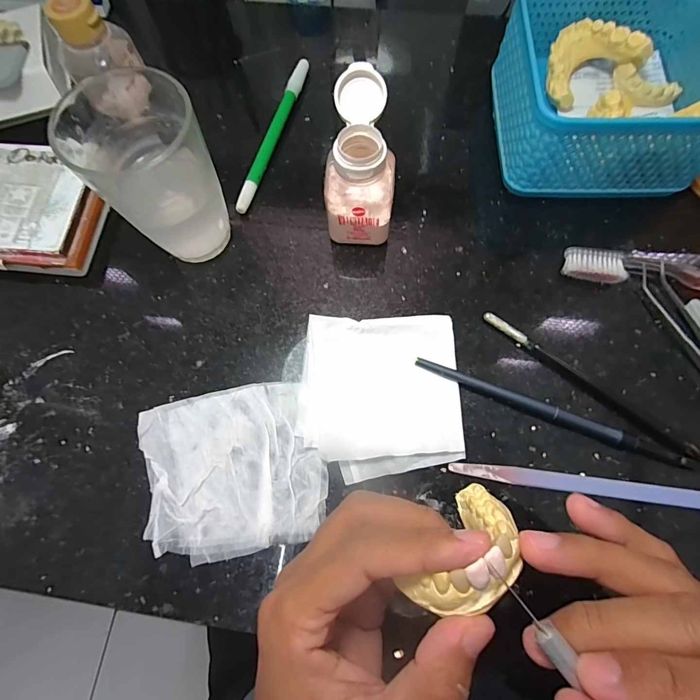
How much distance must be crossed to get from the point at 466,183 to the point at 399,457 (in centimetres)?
20.1

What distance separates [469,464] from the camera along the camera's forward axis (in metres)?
0.214

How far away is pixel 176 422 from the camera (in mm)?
229

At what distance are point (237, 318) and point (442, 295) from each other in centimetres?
13.6

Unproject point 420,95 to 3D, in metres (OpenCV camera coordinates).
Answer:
(0.056, -0.203, 0.302)

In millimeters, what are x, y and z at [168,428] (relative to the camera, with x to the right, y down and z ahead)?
(-109, 47, 228)

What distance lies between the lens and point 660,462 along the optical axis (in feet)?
0.704

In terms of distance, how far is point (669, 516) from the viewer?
8.13 inches

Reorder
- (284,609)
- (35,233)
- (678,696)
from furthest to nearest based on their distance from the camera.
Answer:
(35,233), (284,609), (678,696)

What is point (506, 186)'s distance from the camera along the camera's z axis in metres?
0.272

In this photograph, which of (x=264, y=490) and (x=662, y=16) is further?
(x=662, y=16)

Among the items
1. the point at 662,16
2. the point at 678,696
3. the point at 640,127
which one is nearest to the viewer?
the point at 678,696

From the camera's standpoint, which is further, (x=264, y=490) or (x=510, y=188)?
(x=510, y=188)

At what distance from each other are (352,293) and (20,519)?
9.20 inches

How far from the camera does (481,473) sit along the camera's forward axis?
0.213 m

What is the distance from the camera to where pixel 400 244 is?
262 mm

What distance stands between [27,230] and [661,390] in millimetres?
410

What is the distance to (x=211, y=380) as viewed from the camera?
0.237 metres

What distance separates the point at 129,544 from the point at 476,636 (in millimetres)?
184

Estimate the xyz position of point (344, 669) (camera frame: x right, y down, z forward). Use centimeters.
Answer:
(-0.2, 11.9, 14.1)

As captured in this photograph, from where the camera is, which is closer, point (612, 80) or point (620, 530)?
point (620, 530)

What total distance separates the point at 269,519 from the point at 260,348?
0.101 meters

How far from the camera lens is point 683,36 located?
0.874 ft
